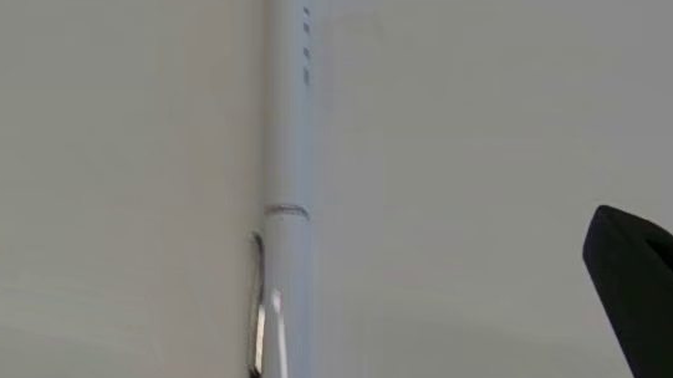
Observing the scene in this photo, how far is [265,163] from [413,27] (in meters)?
0.05

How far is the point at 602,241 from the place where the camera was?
0.12m

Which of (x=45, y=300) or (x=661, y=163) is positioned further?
(x=661, y=163)

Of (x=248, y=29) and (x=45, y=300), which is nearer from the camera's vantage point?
(x=45, y=300)

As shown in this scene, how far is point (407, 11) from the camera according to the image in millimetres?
205

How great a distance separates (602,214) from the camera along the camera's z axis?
0.12 metres

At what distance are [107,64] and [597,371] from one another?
0.13m

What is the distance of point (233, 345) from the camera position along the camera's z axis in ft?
0.55

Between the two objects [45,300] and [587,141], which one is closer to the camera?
[45,300]

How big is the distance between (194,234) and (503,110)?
0.08 metres

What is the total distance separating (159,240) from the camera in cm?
17.3

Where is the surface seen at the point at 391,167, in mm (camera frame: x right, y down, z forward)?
(12, -5, 188)

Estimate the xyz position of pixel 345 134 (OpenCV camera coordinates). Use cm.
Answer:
(0.1, -1.2, 19.0)

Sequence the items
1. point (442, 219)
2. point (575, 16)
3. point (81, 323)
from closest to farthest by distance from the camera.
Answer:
point (81, 323) < point (442, 219) < point (575, 16)

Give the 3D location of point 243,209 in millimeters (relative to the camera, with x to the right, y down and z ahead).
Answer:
(-21, 5, 179)

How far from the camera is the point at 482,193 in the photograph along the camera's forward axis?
18.9 centimetres

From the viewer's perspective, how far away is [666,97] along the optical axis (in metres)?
0.20

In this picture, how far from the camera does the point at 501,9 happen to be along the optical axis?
209mm

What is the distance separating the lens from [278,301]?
168 millimetres

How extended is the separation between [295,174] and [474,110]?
4.7cm

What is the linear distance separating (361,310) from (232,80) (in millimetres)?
62

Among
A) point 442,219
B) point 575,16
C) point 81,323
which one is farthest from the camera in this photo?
point 575,16

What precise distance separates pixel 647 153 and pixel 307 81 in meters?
0.08
